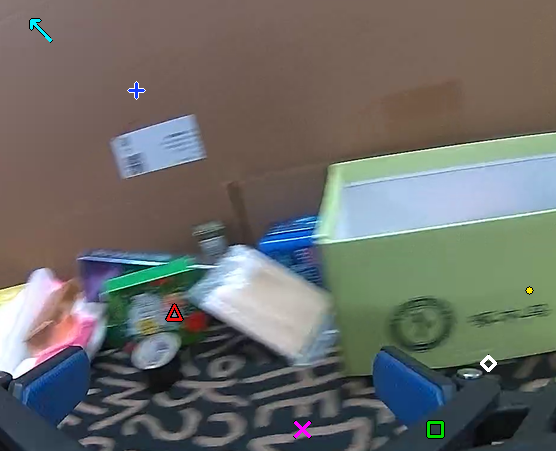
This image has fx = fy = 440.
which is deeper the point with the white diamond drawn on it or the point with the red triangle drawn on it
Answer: The point with the red triangle drawn on it
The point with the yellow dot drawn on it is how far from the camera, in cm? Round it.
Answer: Approx. 21cm
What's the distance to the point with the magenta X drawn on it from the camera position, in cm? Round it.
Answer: Approx. 22cm
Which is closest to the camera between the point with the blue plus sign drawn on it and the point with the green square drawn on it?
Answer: The point with the green square drawn on it
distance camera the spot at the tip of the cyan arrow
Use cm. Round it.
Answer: Approx. 35cm
